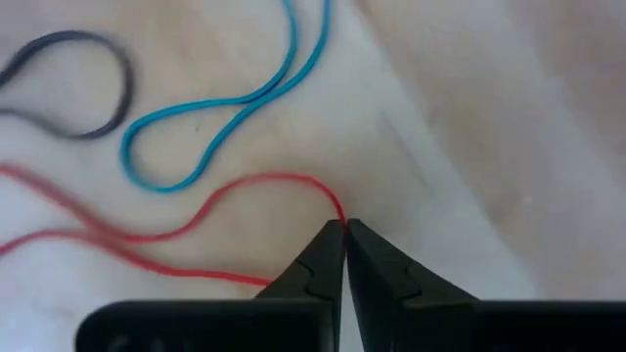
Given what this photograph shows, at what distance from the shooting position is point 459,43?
99 millimetres

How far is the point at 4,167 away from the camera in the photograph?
9.9 centimetres

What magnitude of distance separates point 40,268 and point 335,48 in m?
0.118

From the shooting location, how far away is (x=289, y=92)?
99 millimetres

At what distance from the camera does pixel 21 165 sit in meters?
0.099

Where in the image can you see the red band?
(337, 203)

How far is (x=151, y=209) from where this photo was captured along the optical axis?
0.332ft

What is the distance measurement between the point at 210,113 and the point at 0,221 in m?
0.076

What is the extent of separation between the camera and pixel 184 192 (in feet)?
0.331

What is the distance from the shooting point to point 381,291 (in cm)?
6.6

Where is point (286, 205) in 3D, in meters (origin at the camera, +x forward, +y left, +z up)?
(0.102, 0.010, -0.009)

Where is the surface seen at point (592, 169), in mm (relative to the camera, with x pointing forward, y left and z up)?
(102, -90, 3)

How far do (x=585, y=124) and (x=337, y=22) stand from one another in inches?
3.40

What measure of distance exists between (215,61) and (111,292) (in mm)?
82

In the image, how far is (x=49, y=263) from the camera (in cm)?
10.1
